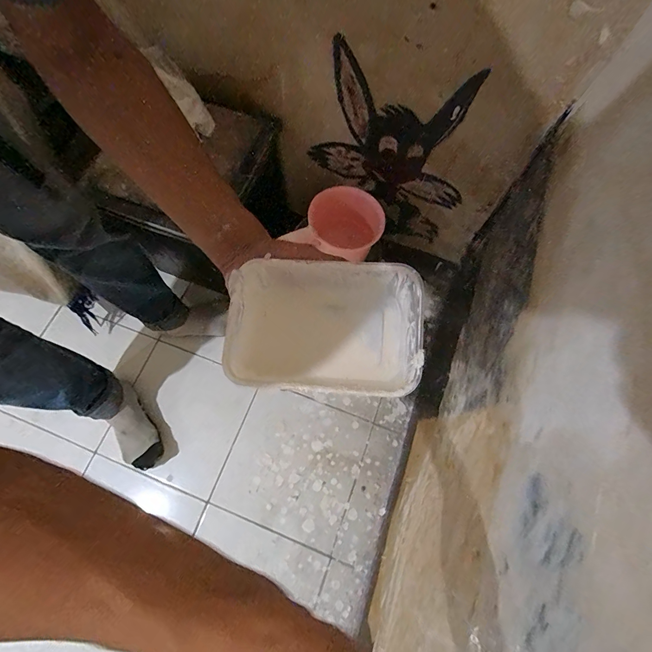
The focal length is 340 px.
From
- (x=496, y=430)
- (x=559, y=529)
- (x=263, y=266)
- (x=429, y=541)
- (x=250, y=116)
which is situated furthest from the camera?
(x=250, y=116)

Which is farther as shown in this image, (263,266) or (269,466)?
(269,466)

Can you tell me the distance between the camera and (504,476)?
1.108 feet

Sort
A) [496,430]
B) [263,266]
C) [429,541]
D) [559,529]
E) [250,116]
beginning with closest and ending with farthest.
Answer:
1. [559,529]
2. [263,266]
3. [496,430]
4. [429,541]
5. [250,116]

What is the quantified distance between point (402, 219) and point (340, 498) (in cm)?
65.3

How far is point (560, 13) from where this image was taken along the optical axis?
31.0cm

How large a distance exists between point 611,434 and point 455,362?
388mm

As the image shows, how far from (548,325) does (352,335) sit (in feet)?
0.655

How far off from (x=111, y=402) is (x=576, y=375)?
32.62 inches

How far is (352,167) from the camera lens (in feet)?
2.270

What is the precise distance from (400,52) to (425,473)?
0.641 meters

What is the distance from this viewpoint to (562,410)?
279mm

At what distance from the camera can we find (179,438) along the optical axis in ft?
2.646

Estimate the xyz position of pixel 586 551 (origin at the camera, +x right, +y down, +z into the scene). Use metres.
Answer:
(0.159, 0.138, 0.208)

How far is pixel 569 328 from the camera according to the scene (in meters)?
0.306

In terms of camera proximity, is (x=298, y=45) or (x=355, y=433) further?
(x=355, y=433)

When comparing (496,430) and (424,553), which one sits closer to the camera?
(496,430)

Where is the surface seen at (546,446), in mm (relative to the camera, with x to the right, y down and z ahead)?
(181, 99, 280)

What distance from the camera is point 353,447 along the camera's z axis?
80.7 centimetres

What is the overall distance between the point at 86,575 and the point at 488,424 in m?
0.393

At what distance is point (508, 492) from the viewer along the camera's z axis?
316 millimetres

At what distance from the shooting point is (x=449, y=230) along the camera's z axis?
0.759 metres

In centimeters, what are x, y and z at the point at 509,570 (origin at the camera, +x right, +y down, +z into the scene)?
(14.8, 19.7, 27.5)
